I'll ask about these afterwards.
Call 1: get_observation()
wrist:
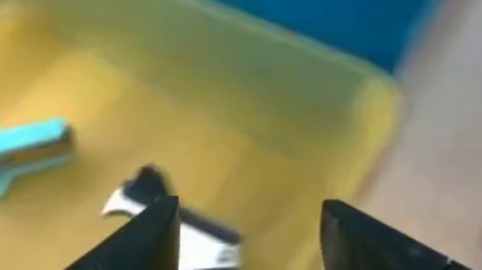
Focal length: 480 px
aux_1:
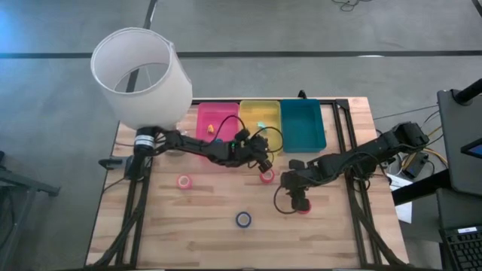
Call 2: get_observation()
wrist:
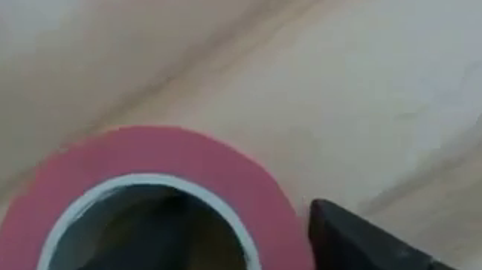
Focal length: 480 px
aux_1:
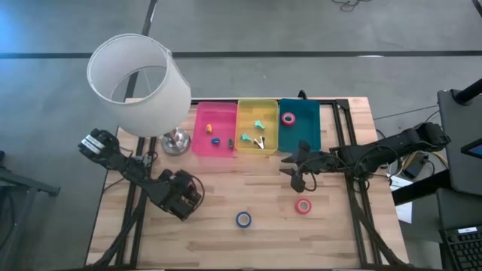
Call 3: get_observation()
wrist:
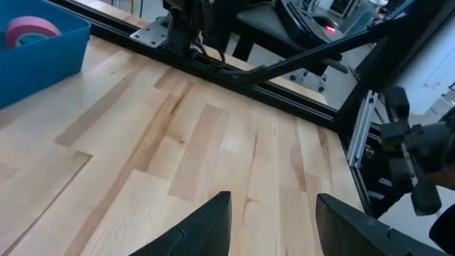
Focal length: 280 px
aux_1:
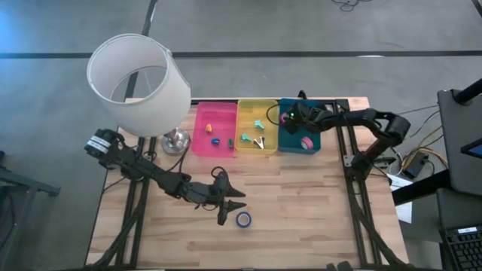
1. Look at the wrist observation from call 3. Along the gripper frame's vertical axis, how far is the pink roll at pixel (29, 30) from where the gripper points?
up 86 mm
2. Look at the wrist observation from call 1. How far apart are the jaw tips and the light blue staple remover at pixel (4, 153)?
138 mm
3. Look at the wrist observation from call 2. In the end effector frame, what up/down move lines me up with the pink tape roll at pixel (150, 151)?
up 20 mm
